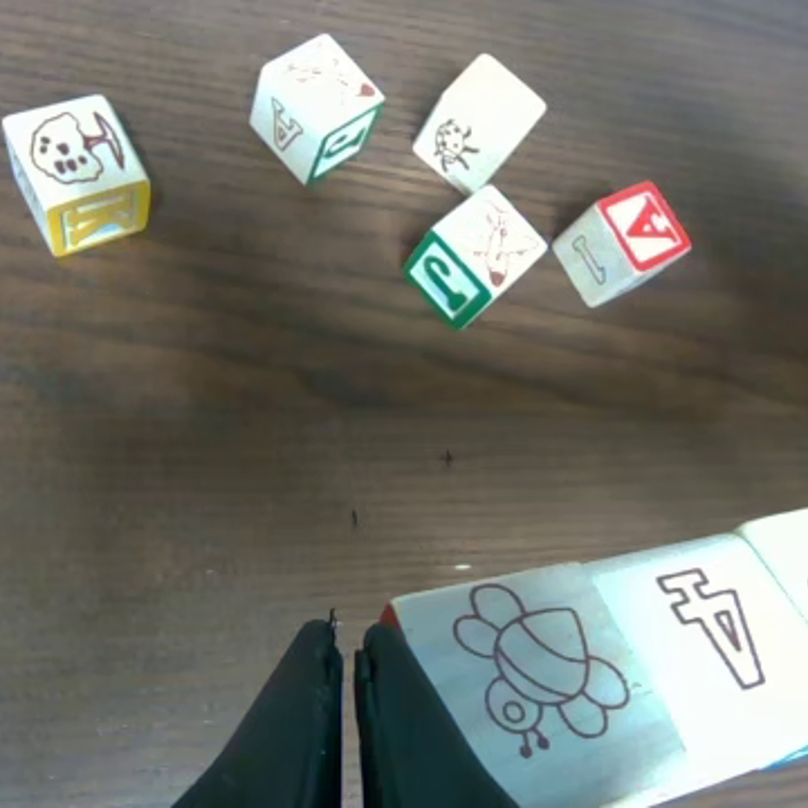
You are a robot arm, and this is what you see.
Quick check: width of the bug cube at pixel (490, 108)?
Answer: Somewhere near 0.041 meters.
